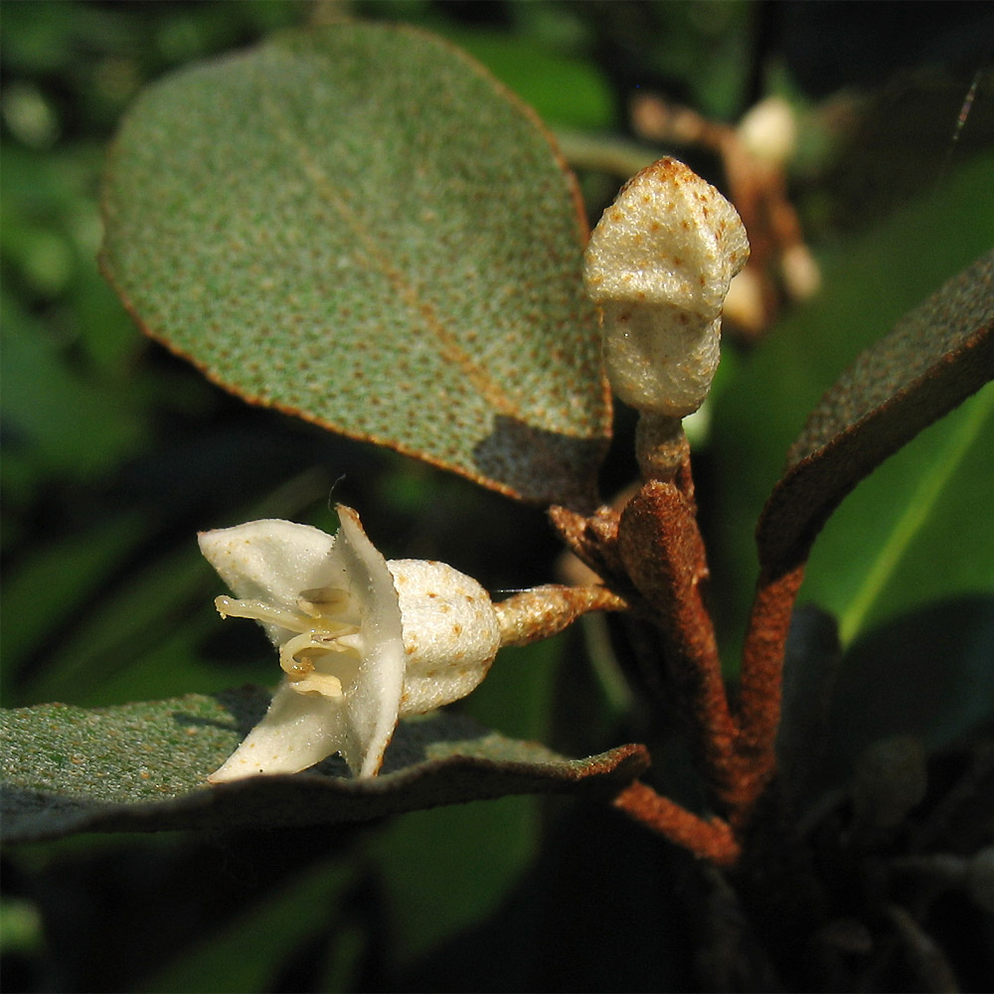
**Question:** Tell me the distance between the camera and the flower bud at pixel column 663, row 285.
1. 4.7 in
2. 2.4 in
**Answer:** 2. 2.4 in

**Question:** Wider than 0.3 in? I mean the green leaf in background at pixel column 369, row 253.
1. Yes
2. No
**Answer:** 1. Yes

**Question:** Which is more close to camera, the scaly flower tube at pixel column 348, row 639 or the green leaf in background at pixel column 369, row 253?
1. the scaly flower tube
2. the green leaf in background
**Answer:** 1. the scaly flower tube

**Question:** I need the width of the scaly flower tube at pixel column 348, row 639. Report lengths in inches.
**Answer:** 0.3 in

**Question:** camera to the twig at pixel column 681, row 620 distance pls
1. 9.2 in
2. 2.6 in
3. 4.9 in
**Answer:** 2. 2.6 in

